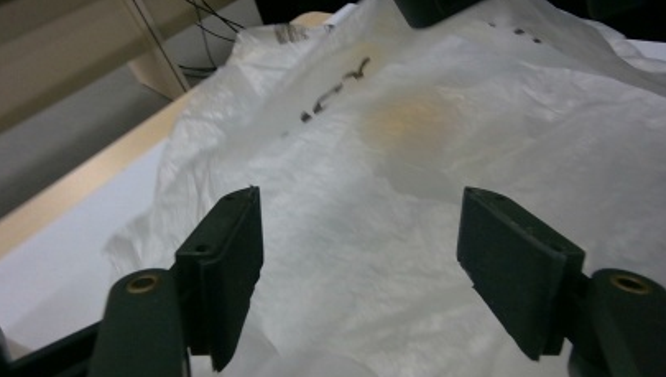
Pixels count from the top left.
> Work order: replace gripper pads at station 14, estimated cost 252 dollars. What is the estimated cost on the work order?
The estimated cost is 252 dollars.
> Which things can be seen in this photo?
In view are two dark gripper jaws, a crumpled translucent plastic sheet or bag, a white surface with a wood-coloured edge, and some thin dark cables.
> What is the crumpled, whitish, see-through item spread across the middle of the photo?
It looks like a thin sheet of plastic, probably a plastic bag.
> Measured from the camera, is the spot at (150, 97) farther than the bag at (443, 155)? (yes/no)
yes
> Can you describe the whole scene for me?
Two dark gripper jaws are held open in front of a crumpled, whitish plastic sheet or bag with a few dark markings and a faint yellowish-orange patch. It lies on a white surface with a wood-coloured edge. Some thin dark cables are visible in the background at the upper left.
